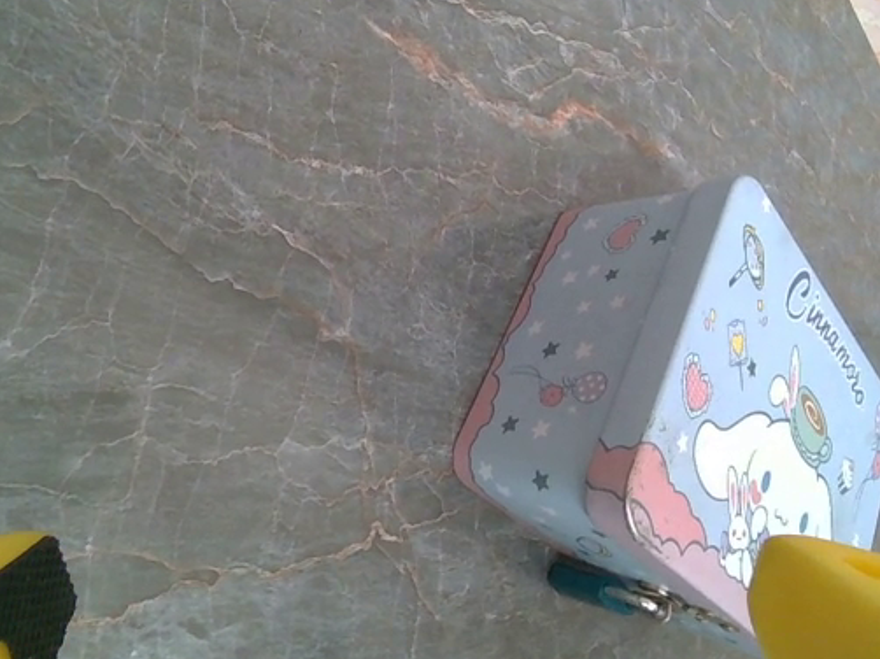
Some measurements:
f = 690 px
Prompt: What's the hand-relative offset to the padlock at pixel (589, 584)? I need it in mm.
Response: right 70, down 135, forward 122

Prompt: Check: the tin at pixel (670, 398) lies to the left of the end effector? Answer yes or no.
Response: no

Prompt: What's the forward offset of the tin at pixel (670, 398) from the fingertips along the tool axis? I need it in mm. Number only.
Response: 100

